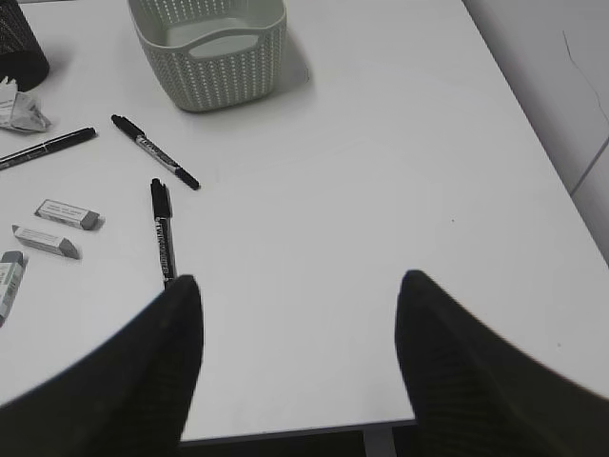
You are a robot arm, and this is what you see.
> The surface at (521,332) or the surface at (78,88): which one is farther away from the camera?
The surface at (78,88).
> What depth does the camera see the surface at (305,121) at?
~50.4 cm.
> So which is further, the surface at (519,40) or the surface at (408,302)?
The surface at (519,40).
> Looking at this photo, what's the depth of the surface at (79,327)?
~36.7 cm.
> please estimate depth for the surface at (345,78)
~54.4 cm.
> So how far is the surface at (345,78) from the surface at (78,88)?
~30.9 cm.
